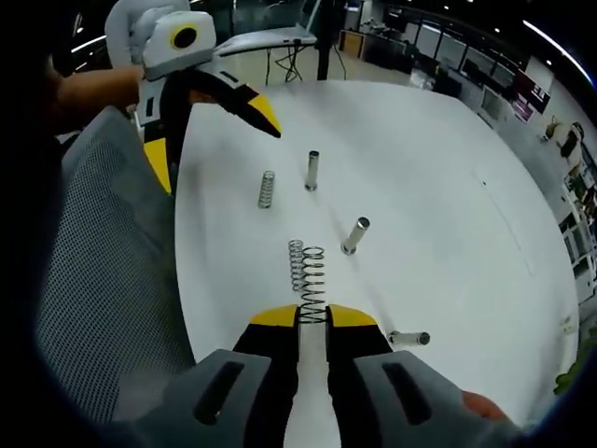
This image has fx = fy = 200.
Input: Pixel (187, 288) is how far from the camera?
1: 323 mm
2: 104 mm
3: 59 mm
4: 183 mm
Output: 4
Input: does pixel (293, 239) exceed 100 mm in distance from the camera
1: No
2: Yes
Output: 2
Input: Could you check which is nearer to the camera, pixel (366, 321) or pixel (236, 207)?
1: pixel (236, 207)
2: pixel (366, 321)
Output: 2
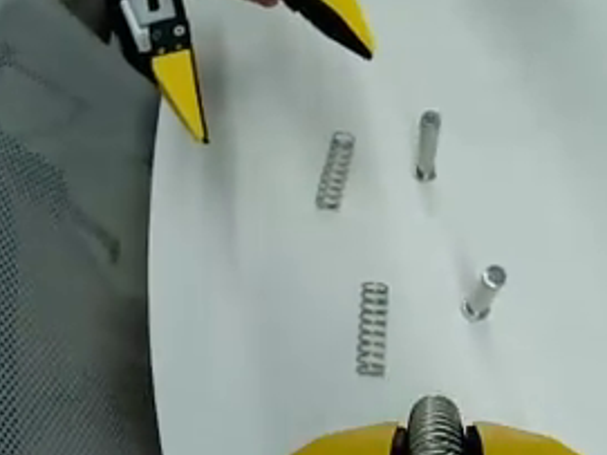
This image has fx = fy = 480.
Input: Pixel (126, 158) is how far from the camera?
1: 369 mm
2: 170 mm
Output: 1
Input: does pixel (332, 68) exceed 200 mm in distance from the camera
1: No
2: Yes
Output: 2
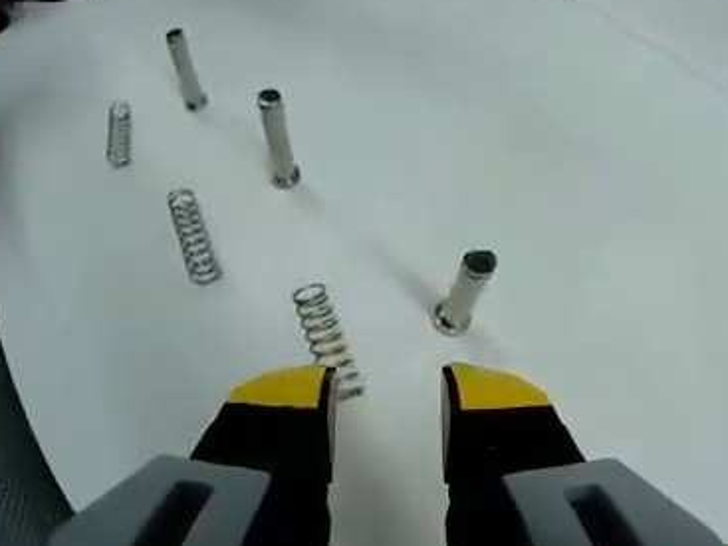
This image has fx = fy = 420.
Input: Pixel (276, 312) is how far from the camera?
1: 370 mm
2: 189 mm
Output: 2
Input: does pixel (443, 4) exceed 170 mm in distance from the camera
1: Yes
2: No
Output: 1
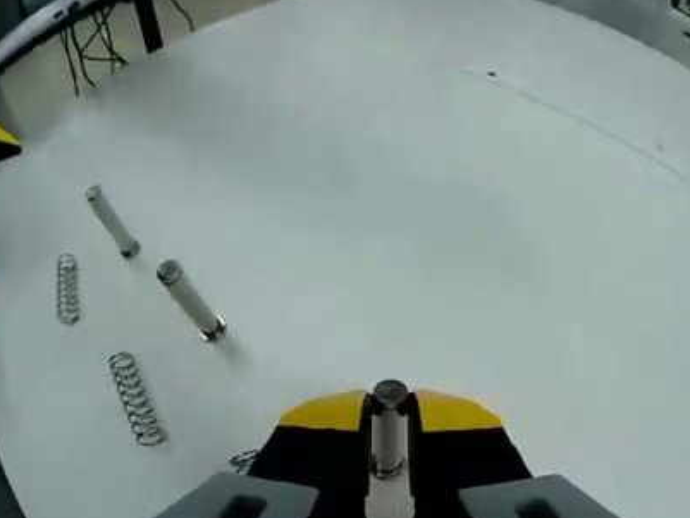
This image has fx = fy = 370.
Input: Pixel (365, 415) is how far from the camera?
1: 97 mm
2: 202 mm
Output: 1
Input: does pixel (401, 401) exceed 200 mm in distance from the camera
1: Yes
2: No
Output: 2
